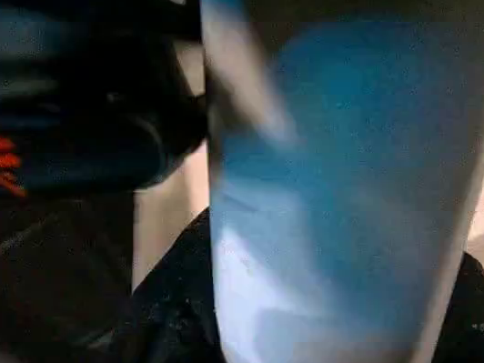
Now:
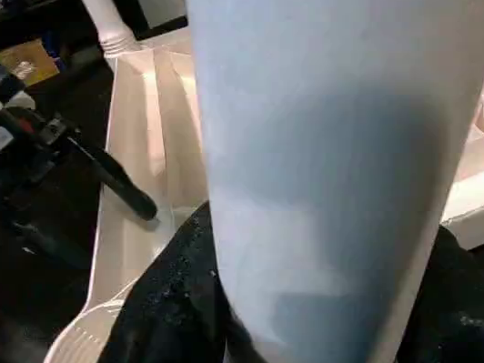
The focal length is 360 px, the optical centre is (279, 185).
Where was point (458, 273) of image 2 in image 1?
on the gripper
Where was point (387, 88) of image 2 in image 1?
out of view
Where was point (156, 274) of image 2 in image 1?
on the gripper
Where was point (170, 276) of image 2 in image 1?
on the gripper
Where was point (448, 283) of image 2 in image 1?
on the gripper
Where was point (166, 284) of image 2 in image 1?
on the gripper
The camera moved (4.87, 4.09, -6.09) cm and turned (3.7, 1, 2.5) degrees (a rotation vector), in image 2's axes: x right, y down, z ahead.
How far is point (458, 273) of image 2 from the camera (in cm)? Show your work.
Match in image 1: it moves with the camera, so can't triangulate
Depth ≈ 7.2 cm
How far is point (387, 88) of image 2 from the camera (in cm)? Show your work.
Match in image 1: out of view, so can't triangulate
Depth ≈ 4.3 cm
